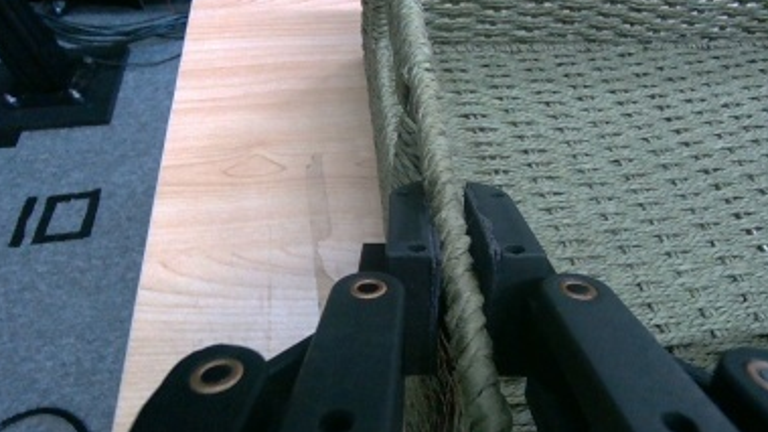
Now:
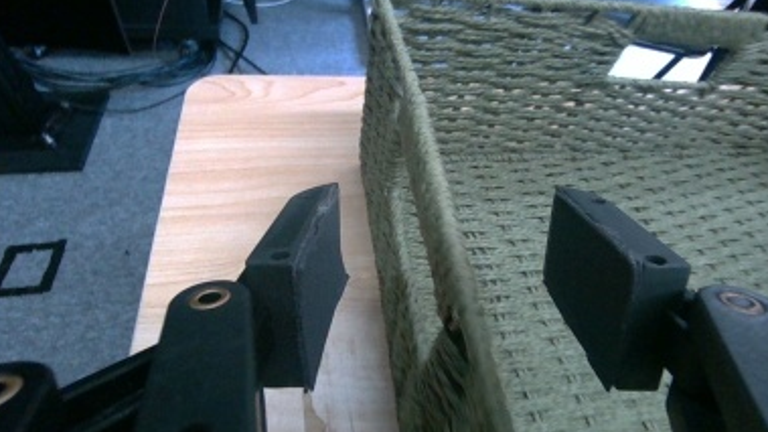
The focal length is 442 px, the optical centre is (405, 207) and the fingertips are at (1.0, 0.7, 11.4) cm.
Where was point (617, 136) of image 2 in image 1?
[635, 23]
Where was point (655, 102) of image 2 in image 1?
out of view
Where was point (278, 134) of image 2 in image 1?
[285, 34]
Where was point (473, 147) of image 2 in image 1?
[479, 36]
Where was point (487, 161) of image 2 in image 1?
[494, 51]
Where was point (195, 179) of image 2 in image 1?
[205, 75]
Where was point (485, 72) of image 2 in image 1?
out of view
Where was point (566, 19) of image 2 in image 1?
out of view
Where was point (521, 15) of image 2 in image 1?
out of view
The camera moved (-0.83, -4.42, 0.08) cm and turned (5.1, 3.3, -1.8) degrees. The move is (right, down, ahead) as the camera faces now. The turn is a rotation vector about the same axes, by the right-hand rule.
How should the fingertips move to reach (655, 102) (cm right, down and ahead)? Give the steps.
Same point in image 1: out of view, so can't triangulate
Depth by eye ≈ 29.1 cm
Right of the camera ≈ 16.6 cm
Down from the camera ≈ -7.0 cm
From the fingertips = (right, down, depth) − fingertips = (16.6, -7.0, 29.1) − (1.0, 0.7, 11.4) = (15.6, -7.7, 17.7) cm
Would the fingertips close on that exact spot? no
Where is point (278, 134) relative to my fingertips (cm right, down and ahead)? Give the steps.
Same point in image 1: (285, 34)
Lens distortion: small
With the camera's turn undone = (285, 34) rotated by (-5.1, -3.3, 1.8) degrees = (266, 71)
Shift in y = 71 − 134 = -63 px
Pixels from centre = 71 − 207 = -136 px
Depth = (focal length × move down − pixels from centre × move ahead) / shift = (442 × (-4.42) − (-136) × 0.08) / (-63) = (-1953.64 − (-10.88)) / (-63) = -1942.76 / (-63) = 30.8 cm
Right of the camera = (x − centre x) × depth / focal length = (278 − 405) × 30.8 / 442 = -8.8 cm
Down from the camera = (y − centre y) × depth / focal length = (134 − 207) × 30.8 / 442 = -5.1 cm
From the fingertips = (right, down, depth) − fingertips = (-8.8, -5.1, 30.8) − (1.0, 0.7, 11.4) = (-9.8, -5.8, 19.4) cm
Would the fingertips close on that exact spot? no
